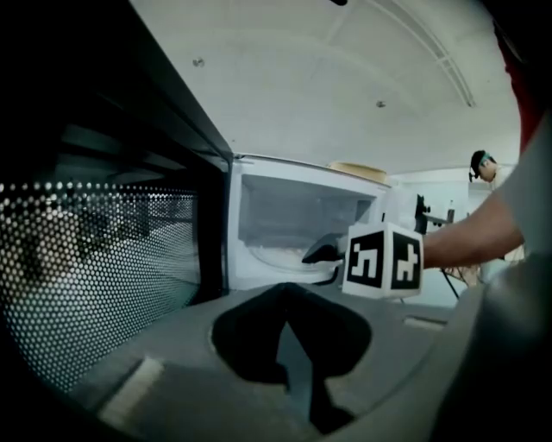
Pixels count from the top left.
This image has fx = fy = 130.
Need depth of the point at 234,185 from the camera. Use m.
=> 0.189 m.
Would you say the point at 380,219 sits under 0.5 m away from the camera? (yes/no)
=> Yes.
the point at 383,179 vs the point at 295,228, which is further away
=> The point at 295,228.
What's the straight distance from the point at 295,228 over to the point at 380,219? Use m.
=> 0.297 m.
